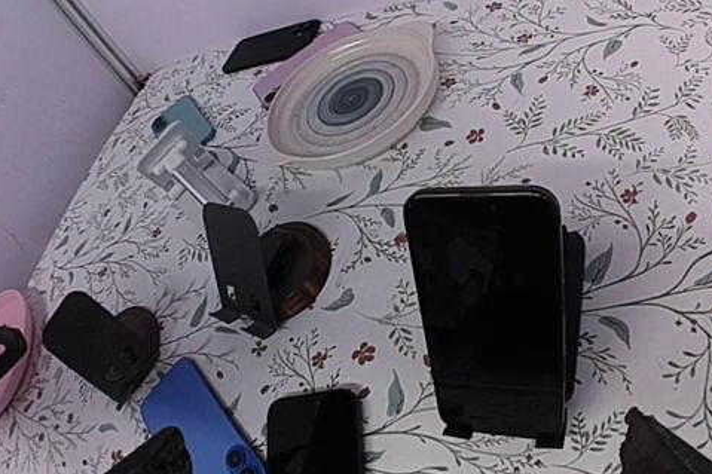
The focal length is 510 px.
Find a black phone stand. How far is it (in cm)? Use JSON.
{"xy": [281, 268], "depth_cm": 39.8}
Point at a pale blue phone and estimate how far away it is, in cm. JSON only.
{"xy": [185, 403], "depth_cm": 36.4}
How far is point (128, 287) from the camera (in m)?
0.484
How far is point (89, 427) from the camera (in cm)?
39.0
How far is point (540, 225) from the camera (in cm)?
20.6
